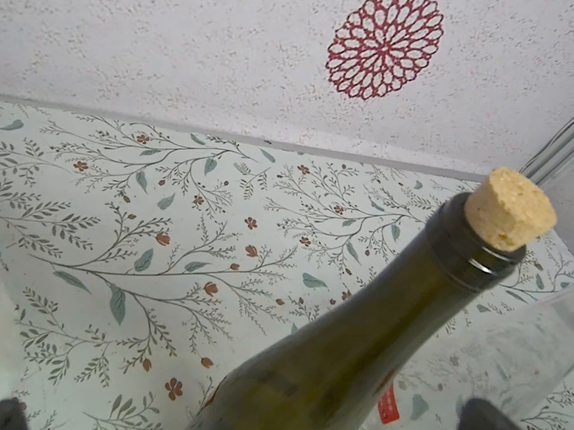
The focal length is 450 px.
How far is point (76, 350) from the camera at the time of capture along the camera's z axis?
387mm

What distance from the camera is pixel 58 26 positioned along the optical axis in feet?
1.58

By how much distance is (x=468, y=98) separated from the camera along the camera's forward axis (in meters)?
0.76

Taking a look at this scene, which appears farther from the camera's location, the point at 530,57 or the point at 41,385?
the point at 530,57

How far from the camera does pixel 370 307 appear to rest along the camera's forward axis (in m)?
0.18

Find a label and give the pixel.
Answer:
(389, 406)

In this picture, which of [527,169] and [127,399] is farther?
[527,169]

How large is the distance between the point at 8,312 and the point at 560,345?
1.083 feet

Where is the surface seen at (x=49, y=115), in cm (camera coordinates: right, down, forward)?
(-28.6, -11.2, 51.3)

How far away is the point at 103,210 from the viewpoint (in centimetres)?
47.4

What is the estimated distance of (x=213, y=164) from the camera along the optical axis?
58.2 cm

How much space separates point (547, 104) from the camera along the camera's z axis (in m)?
0.82

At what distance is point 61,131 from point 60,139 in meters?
0.01

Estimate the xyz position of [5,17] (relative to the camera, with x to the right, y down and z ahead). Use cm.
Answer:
(-31.2, -20.4, 45.7)

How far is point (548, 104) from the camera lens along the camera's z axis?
2.685ft

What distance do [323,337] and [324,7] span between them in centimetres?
46.1

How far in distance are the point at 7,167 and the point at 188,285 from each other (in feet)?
0.73

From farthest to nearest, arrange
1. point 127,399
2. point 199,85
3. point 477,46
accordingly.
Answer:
1. point 477,46
2. point 199,85
3. point 127,399
